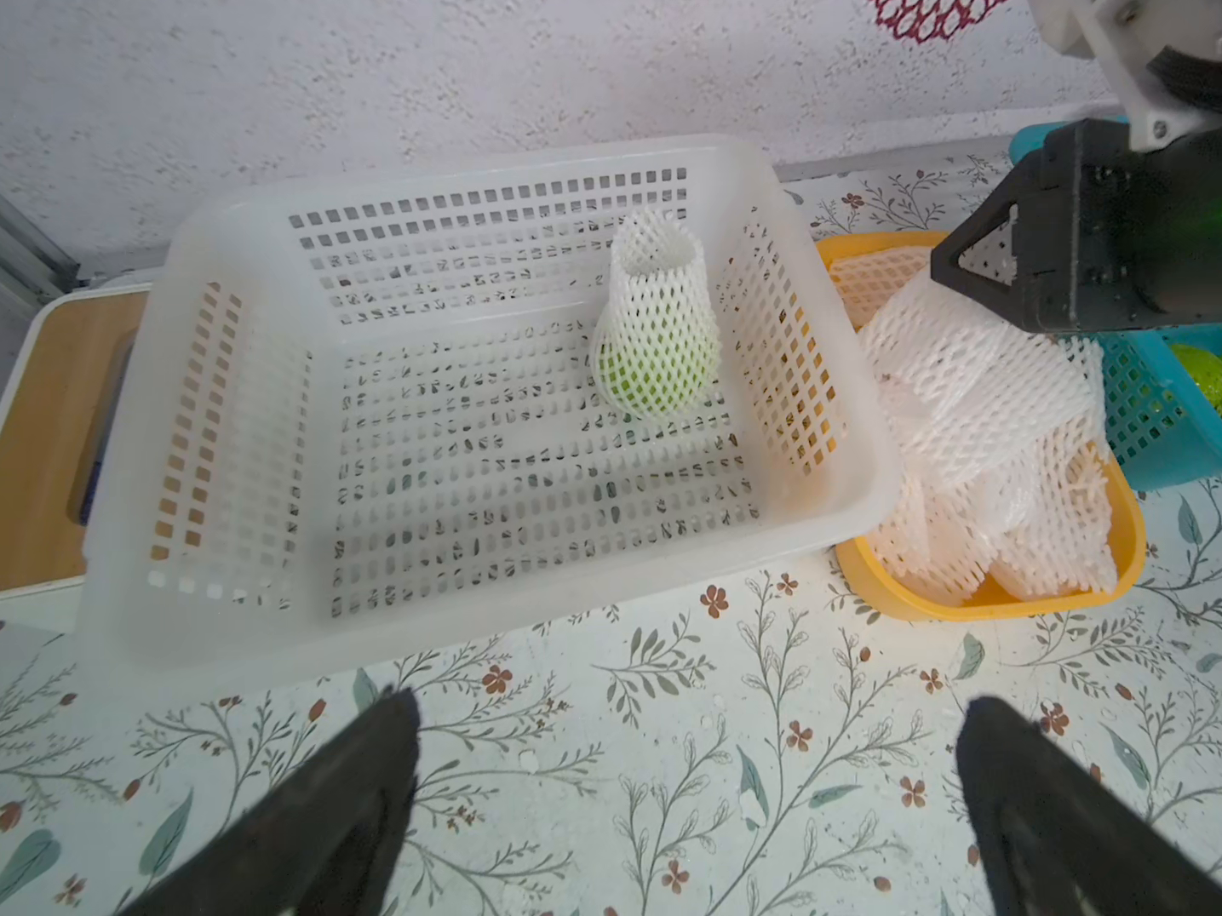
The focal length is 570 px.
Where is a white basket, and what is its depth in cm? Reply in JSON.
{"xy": [375, 483], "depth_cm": 35.6}
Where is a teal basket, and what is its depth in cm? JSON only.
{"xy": [1170, 434], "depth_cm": 32.8}
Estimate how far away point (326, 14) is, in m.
0.372
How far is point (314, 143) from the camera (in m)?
0.437
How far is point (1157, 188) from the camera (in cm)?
18.3
